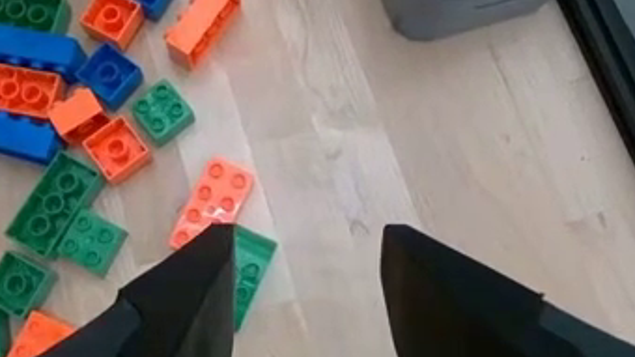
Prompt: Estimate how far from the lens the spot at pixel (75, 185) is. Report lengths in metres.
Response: 0.375m

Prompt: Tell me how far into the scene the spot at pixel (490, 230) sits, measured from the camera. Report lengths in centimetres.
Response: 42.3cm

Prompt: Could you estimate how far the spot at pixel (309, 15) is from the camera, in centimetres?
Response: 44.0cm

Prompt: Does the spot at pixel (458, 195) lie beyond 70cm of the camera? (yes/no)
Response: no

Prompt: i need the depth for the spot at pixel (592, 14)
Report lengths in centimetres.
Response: 44.9cm

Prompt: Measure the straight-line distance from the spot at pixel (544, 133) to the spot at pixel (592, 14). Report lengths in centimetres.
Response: 9.6cm

